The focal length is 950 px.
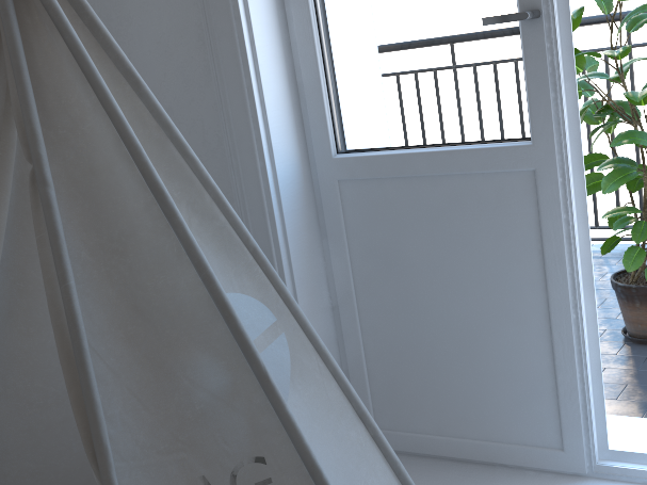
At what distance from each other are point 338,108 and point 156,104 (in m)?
0.70

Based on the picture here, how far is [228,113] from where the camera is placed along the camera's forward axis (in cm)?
219

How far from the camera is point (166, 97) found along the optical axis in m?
2.33

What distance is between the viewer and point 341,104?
2218mm

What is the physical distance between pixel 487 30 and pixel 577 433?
2.98 feet

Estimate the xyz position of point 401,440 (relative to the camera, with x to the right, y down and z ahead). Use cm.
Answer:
(20, 50, 236)

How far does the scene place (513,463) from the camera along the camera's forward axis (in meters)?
2.20

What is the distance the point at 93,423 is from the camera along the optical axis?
4.43 feet

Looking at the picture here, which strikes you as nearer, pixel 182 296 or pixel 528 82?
pixel 182 296

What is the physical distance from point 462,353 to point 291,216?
1.69 feet

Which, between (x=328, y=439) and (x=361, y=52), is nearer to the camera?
(x=328, y=439)

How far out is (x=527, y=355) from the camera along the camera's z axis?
6.94ft

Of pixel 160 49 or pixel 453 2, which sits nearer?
pixel 453 2

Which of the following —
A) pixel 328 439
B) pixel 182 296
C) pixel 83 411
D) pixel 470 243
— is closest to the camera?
pixel 83 411

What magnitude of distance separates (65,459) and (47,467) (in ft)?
0.13

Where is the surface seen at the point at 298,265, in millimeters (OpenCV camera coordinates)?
(-58, 56, 2261)

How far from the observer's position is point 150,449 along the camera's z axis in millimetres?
1430

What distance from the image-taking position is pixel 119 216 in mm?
1516

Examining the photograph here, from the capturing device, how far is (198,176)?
1.65 m

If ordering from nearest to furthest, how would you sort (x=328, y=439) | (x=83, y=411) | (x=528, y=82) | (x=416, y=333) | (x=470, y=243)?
1. (x=83, y=411)
2. (x=328, y=439)
3. (x=528, y=82)
4. (x=470, y=243)
5. (x=416, y=333)

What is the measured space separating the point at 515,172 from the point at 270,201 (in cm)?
57

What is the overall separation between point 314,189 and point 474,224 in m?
0.43

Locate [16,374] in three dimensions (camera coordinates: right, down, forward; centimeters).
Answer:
(-62, 27, 192)
